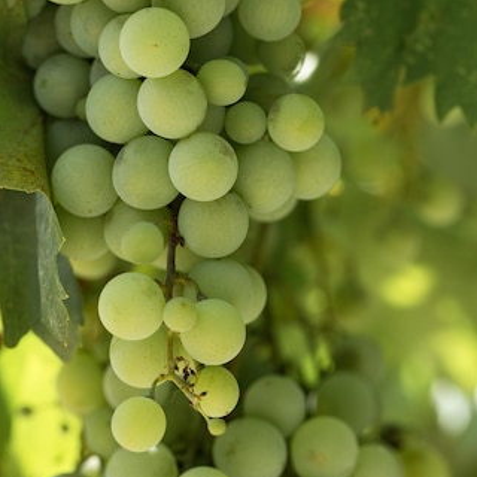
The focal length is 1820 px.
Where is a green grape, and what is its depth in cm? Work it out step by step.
Position in the image: (251, 453)
Opposite edges: (224, 434), (280, 474)
Size in the image = sqrt((280 - 224)**2 + (474 - 434)**2) = 69 px
True size ~ 1.6 cm
Distance = focal length * true size / size in the image = 1820 * 1.6 / 69 = 42.2 cm
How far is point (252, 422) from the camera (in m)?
0.429
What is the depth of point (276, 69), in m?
0.423
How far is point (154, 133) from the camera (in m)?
0.397
